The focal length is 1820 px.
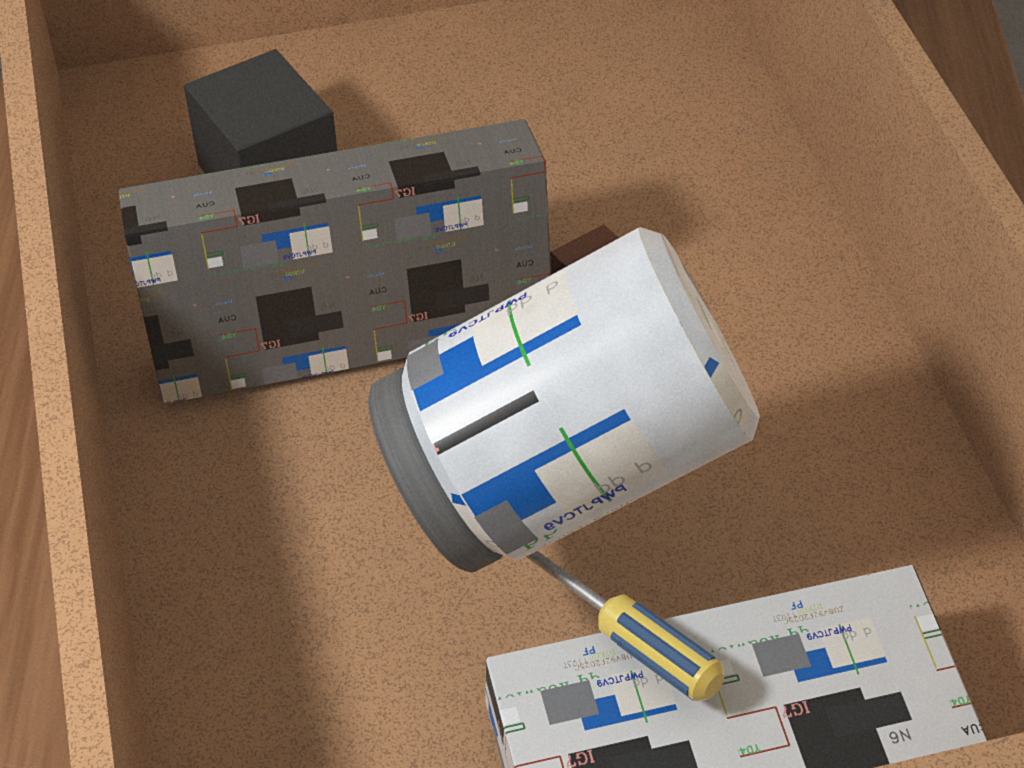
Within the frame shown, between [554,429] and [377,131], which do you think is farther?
[377,131]

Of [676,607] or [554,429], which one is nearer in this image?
[554,429]

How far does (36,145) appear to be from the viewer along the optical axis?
2.540 feet

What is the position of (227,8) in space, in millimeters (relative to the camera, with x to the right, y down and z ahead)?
(-155, -205, 992)

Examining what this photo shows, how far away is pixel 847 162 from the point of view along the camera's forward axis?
2.925ft

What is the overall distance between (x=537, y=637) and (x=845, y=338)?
22.1cm

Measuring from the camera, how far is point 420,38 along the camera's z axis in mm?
1009

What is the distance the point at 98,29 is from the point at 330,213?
27.3 centimetres

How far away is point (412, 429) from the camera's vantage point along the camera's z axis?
653mm

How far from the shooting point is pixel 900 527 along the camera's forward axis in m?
0.779

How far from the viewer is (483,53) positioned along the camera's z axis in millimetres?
999

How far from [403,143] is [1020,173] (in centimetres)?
33.3

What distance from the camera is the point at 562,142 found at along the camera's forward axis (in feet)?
3.113

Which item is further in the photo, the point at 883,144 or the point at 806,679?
the point at 883,144

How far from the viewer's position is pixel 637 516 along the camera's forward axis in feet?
2.574

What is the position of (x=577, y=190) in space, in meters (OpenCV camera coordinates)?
(0.033, -0.098, 0.924)

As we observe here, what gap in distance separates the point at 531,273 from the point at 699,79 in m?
0.213
